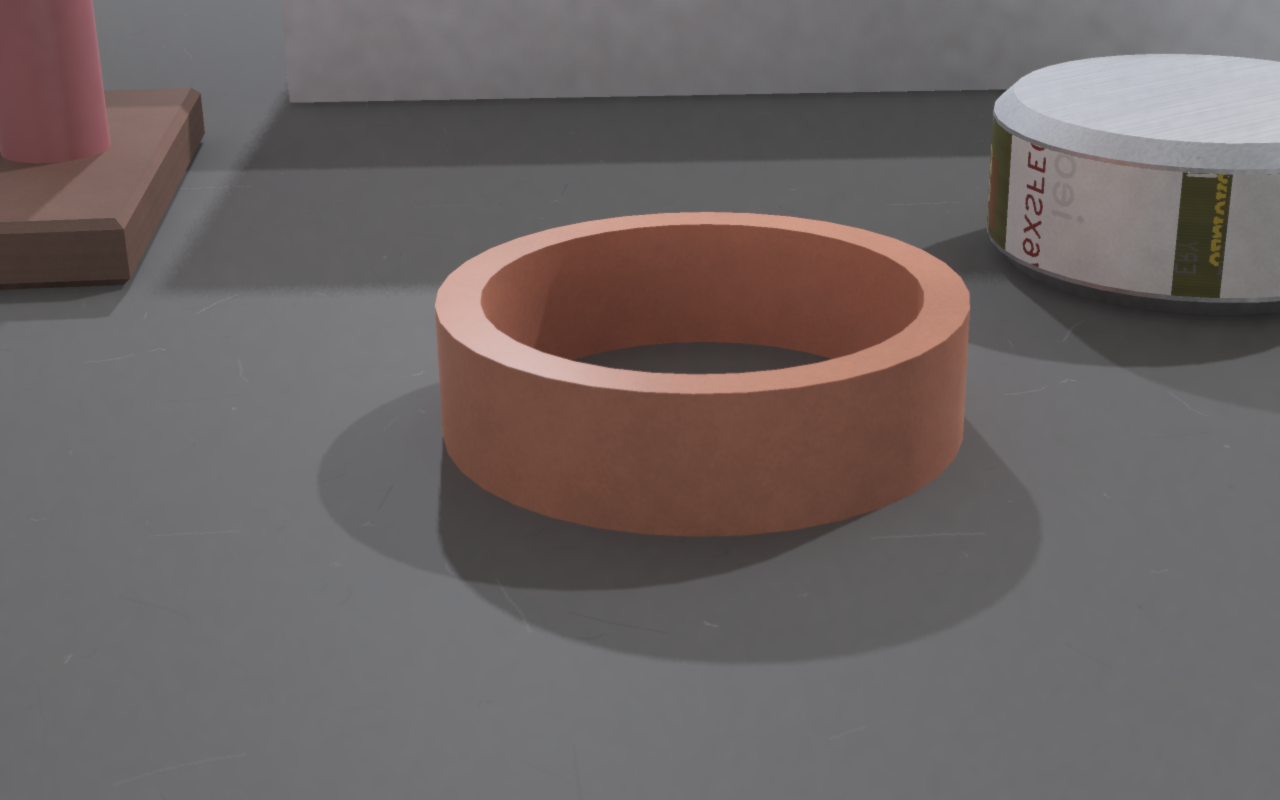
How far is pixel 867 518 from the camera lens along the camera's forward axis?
302 millimetres

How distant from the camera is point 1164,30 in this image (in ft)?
1.798

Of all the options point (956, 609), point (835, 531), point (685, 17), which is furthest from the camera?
point (685, 17)

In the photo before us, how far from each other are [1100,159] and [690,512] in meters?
0.131

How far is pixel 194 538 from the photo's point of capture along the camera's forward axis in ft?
0.982

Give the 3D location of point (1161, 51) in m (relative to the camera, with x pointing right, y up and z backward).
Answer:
(0.150, 0.100, -0.550)

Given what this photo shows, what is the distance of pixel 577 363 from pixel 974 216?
174 mm

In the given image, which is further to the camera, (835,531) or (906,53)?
(906,53)

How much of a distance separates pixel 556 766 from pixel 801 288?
5.78 inches

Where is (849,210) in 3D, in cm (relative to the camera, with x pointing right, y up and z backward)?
(4.9, 4.5, -45.1)

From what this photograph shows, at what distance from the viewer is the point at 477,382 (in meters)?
0.307

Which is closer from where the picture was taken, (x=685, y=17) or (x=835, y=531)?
(x=835, y=531)

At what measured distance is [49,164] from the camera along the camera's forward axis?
1.457 feet

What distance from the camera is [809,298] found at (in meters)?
0.363

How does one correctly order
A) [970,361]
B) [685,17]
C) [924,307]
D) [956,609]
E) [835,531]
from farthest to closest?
[685,17] > [970,361] > [924,307] > [835,531] > [956,609]

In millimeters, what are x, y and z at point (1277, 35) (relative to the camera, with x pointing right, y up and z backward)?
(183, 104, -549)

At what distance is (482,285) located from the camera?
0.334 metres

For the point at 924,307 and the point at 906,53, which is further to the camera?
the point at 906,53

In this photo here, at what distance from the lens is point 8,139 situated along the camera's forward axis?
0.445 meters

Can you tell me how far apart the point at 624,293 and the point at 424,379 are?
42 millimetres

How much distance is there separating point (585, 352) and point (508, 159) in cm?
14.2

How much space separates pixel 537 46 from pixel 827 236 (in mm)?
214

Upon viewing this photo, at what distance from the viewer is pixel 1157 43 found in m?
0.549
